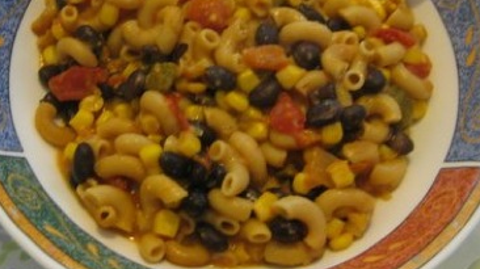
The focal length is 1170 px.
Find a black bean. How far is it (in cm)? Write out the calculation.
Location: (287, 230)
Opposite edges: (269, 226), (307, 234)
Span in pixels = sqrt((307 - 269)**2 + (234 - 226)**2) = 39 px
Physical span ~ 1.3 cm
Depth = focal length * physical span / span in pixels = 1170 * 1.3 / 39 = 39.0 cm
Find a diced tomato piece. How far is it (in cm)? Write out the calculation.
Location: (76, 83)
Opposite edges: (50, 91), (106, 72)
Span in pixels = sqrt((106 - 50)**2 + (91 - 72)**2) = 59 px
Physical span ~ 2.2 cm
Depth = focal length * physical span / span in pixels = 1170 * 2.2 / 59 = 43.6 cm
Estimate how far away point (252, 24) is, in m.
0.436
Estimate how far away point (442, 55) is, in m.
0.447
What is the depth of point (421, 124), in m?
0.438
